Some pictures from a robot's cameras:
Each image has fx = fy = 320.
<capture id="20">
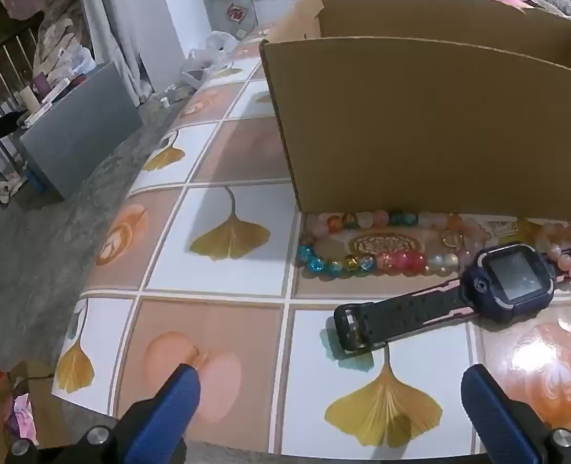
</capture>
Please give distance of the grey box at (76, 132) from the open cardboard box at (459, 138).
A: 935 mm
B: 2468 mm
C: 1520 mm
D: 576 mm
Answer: C
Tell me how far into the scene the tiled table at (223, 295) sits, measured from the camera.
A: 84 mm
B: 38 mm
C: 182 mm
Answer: C
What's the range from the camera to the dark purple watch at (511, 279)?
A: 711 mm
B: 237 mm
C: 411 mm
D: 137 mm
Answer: D
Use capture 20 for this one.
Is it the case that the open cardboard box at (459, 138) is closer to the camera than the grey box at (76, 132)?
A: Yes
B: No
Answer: A
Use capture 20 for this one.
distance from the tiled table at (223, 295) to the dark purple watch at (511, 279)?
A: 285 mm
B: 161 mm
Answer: B
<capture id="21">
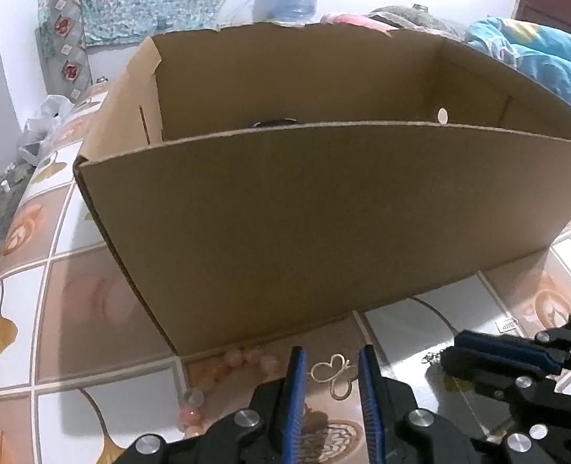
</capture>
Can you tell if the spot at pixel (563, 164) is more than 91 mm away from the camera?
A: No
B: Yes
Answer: B
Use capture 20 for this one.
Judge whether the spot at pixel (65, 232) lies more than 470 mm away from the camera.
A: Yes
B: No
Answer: A
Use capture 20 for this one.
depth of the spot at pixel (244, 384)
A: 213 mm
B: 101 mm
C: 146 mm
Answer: C
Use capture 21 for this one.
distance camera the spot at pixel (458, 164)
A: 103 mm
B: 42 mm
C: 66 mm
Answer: A
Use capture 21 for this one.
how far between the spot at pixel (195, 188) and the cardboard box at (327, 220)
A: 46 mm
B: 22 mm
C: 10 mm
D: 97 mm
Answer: A
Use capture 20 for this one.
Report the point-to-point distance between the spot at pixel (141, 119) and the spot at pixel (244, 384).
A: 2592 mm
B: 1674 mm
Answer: B
